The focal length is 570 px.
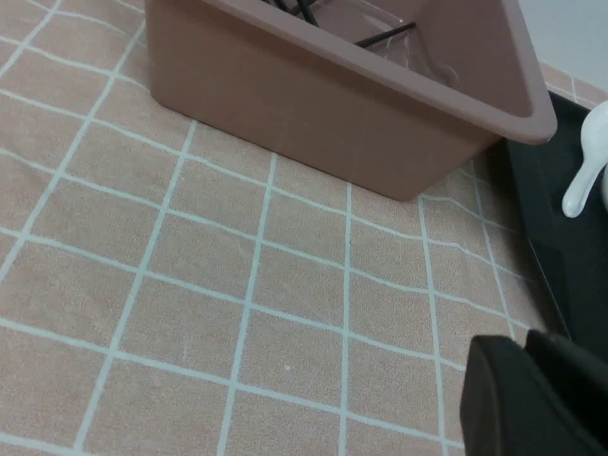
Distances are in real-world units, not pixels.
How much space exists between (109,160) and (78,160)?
13mm

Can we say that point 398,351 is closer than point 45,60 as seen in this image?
Yes

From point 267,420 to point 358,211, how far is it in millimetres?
137

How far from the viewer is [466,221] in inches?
13.81

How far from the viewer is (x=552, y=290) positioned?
306mm

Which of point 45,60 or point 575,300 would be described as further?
point 575,300

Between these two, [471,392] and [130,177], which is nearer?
[471,392]

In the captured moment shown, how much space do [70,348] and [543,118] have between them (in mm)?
233

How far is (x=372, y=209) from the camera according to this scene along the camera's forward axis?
1.054ft

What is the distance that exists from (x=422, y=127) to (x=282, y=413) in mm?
148

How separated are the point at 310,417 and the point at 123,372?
73 millimetres

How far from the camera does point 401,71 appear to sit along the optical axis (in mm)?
254

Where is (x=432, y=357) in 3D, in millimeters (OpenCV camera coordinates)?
(60, 61, 269)

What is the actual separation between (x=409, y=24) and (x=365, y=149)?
0.24 m

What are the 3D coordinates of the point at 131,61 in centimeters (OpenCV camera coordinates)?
(-9.6, -9.2, 31.9)

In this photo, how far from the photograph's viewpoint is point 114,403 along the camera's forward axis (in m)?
0.20

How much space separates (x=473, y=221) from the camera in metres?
0.35

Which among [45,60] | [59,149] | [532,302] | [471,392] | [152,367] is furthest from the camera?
[532,302]

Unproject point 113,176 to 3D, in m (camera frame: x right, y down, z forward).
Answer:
(-0.087, -0.024, 0.261)

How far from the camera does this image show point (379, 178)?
0.32 meters

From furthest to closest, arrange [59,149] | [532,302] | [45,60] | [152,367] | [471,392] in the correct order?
[532,302], [45,60], [59,149], [152,367], [471,392]

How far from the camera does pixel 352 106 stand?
0.901ft

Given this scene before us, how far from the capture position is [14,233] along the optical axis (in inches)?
8.75
